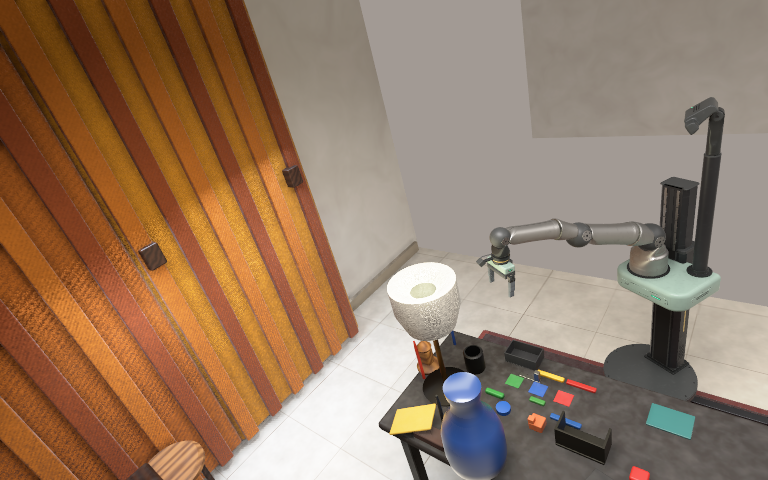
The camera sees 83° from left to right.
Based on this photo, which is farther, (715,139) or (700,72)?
(700,72)

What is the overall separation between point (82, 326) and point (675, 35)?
19.614 feet

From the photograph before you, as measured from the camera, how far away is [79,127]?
1.847m

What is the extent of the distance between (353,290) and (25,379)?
7.562 feet

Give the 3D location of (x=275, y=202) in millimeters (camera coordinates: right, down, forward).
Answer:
(-663, -229, 2654)

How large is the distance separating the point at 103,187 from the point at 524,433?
2.038m

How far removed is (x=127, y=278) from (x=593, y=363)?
8.671 feet

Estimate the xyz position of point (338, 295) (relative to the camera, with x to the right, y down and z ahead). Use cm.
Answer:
(-33.3, 40.6, 317.7)

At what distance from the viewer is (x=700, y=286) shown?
1757 millimetres

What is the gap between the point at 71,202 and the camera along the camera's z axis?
186.0 centimetres

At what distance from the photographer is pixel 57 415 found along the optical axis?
1.947 metres

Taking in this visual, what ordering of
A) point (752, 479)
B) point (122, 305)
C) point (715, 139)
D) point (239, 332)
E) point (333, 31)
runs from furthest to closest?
point (333, 31), point (239, 332), point (122, 305), point (715, 139), point (752, 479)

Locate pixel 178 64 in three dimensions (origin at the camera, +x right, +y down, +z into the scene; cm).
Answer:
(-100.5, -85.9, 212.6)

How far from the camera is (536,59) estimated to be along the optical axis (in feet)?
18.999

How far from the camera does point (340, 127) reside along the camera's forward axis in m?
3.410

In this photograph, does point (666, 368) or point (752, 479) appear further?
point (666, 368)

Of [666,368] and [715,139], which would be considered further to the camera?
[666,368]

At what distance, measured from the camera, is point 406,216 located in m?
4.212

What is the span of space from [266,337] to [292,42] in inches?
78.14

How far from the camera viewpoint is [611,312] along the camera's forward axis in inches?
118.15

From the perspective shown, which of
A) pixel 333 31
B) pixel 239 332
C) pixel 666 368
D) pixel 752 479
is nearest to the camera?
pixel 752 479

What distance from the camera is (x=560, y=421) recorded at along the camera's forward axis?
4.965 ft

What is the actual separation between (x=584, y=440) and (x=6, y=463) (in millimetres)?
2302
